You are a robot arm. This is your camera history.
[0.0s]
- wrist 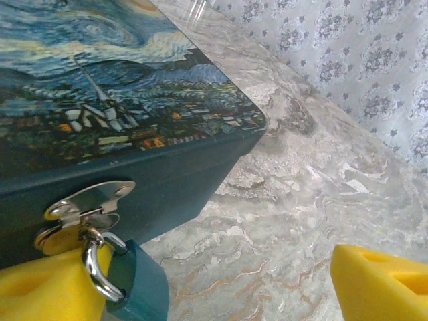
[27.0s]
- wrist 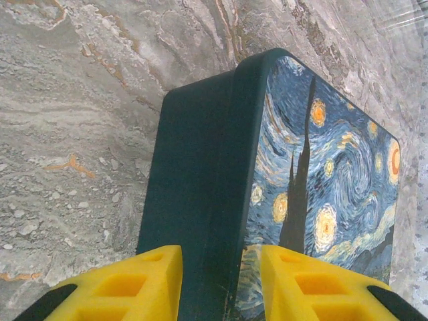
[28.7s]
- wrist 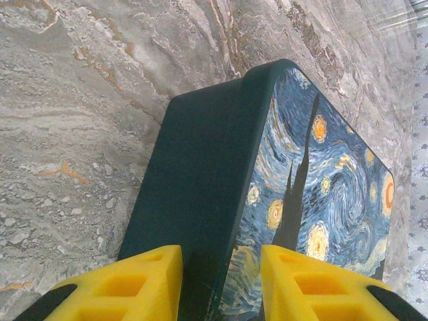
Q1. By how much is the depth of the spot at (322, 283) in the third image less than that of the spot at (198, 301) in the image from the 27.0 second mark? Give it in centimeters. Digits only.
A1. 2.4

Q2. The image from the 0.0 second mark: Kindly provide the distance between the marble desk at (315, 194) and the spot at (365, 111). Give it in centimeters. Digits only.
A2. 36.1

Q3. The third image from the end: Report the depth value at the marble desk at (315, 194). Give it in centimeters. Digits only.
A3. 24.3

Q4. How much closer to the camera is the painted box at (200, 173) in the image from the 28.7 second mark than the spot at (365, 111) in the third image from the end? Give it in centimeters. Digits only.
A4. 40.5

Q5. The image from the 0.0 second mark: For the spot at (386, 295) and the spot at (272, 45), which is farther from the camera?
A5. spot at (272, 45)

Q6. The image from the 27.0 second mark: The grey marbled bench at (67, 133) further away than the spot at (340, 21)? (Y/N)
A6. N.

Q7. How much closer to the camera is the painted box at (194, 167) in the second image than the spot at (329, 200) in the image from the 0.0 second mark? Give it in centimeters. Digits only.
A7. 13.5

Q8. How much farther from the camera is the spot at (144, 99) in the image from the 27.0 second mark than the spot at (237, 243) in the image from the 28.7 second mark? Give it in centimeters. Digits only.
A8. 5.6

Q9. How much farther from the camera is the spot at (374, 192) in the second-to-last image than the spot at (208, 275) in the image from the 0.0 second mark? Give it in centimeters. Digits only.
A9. 2.4

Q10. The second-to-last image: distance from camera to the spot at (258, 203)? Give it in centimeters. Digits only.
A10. 9.2

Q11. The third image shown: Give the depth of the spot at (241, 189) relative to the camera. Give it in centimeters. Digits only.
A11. 8.8

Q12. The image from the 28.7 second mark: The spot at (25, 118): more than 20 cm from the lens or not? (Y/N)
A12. N.

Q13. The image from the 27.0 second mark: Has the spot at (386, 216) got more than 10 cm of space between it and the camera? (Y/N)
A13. Y.

